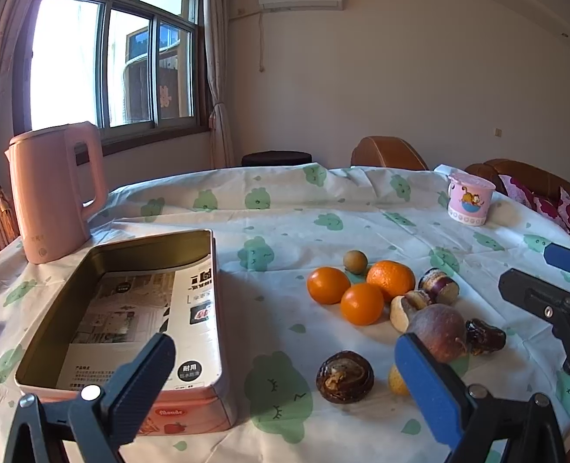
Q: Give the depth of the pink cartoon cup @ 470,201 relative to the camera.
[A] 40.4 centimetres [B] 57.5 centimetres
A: A
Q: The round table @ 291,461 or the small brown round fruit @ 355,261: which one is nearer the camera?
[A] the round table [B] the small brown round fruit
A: A
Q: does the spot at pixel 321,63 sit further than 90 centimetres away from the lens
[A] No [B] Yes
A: B
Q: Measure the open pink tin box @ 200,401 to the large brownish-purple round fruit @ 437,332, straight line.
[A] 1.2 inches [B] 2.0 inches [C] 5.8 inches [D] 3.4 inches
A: C
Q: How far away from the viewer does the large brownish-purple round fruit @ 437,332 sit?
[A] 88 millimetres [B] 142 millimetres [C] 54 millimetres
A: B
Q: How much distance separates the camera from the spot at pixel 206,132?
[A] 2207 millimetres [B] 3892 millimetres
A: A
